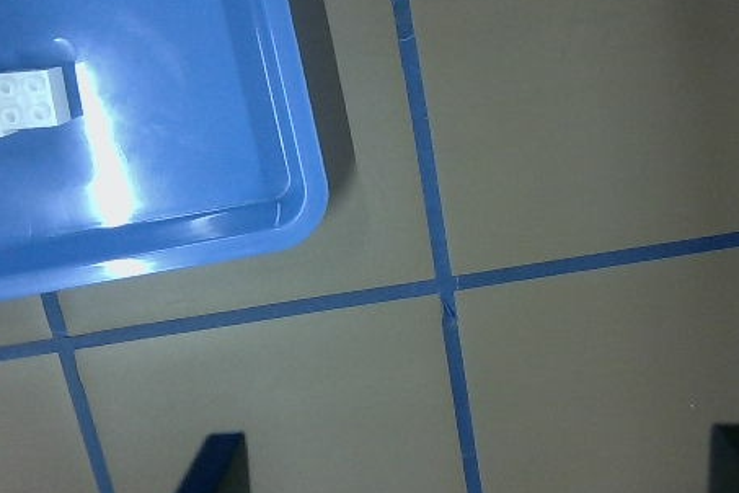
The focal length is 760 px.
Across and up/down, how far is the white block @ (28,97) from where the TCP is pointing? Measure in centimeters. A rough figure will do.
left: 23 / up: 7
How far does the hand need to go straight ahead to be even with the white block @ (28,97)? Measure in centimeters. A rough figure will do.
27
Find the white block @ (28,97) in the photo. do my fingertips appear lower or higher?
lower
